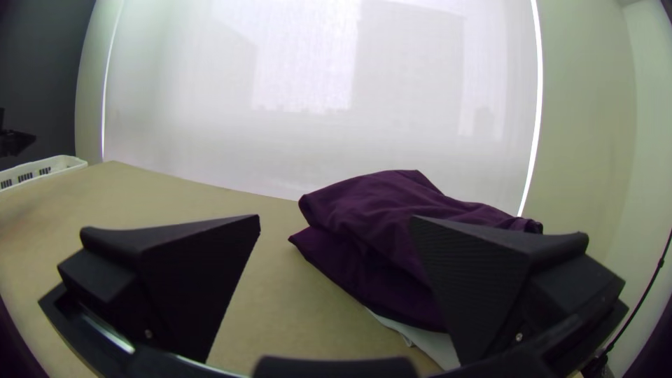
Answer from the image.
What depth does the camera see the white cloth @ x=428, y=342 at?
171 millimetres
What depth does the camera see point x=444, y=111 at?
620 millimetres
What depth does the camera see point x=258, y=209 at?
487 millimetres
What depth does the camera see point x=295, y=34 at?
633 millimetres
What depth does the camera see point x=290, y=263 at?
320 millimetres
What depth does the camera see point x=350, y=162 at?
671 millimetres
